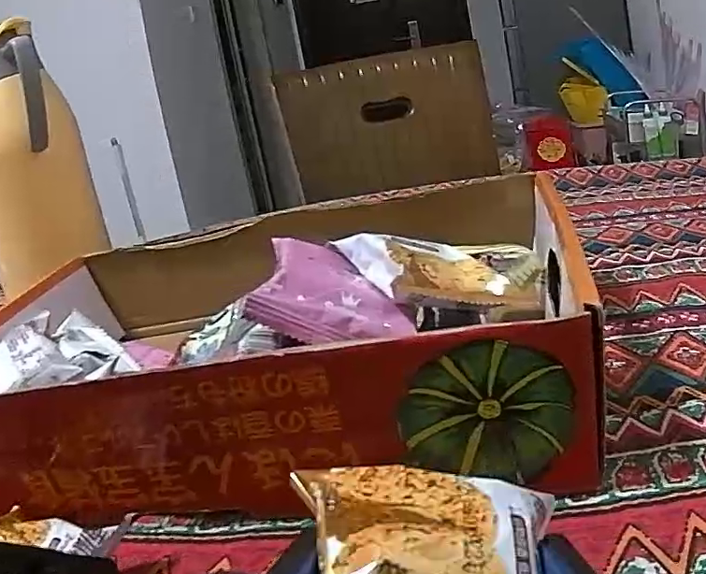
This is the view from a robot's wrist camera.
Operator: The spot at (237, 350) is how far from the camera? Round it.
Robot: Approx. 27cm.
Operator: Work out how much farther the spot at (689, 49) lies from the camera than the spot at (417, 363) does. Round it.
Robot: Approx. 171cm.
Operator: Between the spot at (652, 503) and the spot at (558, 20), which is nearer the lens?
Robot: The spot at (652, 503).
